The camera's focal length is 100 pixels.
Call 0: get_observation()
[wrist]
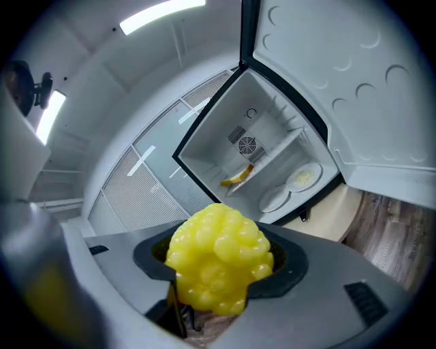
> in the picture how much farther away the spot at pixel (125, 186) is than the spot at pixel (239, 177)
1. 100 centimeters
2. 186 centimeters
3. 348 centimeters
1
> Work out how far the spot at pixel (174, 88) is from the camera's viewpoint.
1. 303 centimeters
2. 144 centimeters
2
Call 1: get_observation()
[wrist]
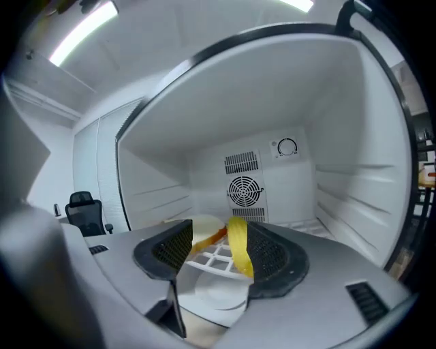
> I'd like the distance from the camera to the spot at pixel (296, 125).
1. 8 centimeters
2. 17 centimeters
2
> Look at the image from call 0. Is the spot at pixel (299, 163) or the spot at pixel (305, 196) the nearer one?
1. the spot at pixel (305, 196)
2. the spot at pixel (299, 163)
1
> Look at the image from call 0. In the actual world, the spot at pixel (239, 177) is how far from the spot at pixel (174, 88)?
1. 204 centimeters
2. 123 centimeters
1
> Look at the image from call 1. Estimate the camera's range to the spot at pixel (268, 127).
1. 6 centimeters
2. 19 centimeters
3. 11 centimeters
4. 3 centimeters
2
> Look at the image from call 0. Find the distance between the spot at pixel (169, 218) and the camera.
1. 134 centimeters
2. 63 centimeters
1
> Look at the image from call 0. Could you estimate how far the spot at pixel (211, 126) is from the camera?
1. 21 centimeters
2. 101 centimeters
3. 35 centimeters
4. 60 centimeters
3
